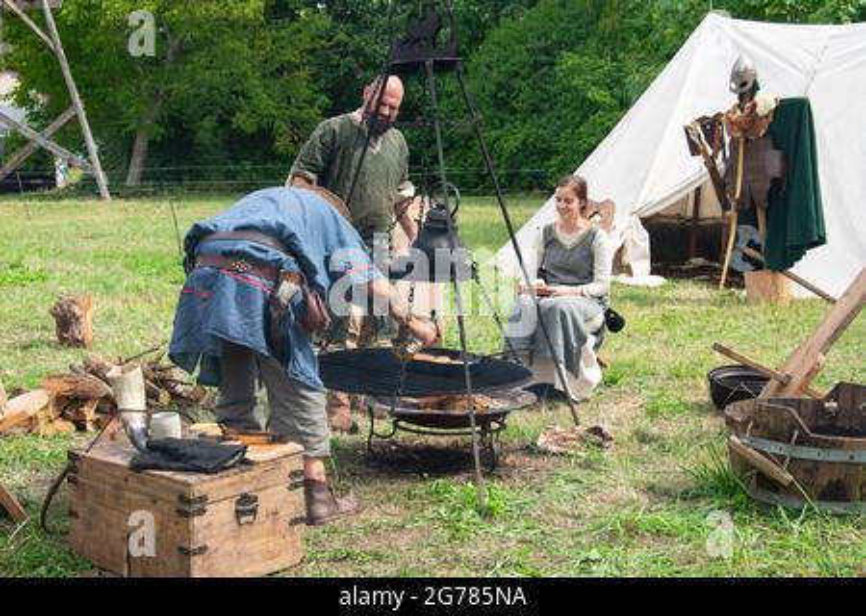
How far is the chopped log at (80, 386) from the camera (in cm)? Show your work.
Edges: (41, 384), (109, 389)
Actual size ≈ 32.9 cm
Size in pixels = √((109 − 41)² + (389 − 384)²) = 68 px
Focal length ≈ 1140 px
Distance from the camera = focal length × actual size ÷ size in pixels = 1140 × 32.9 ÷ 68 = 551.6 cm
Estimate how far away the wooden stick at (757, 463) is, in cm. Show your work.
Edges: (728, 439), (792, 484)
Actual size ≈ 28.1 cm
Size in pixels = √((792 − 728)² + (484 − 439)²) = 78 px
Distance from the camera = focal length × actual size ÷ size in pixels = 1140 × 28.1 ÷ 78 = 410.7 cm
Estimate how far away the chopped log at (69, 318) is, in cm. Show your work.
Edges: (72, 295), (72, 347)
Actual size ≈ 32.8 cm
Size in pixels = 347 − 295 = 52 px
Distance from the camera = focal length × actual size ÷ size in pixels = 1140 × 32.8 ÷ 52 = 719.1 cm
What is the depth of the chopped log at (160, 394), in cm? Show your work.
Edges: (153, 381), (153, 408)
Actual size ≈ 13.5 cm
Size in pixels = 408 − 381 = 27 px
Distance from the camera = focal length × actual size ÷ size in pixels = 1140 × 13.5 ÷ 27 = 570.0 cm
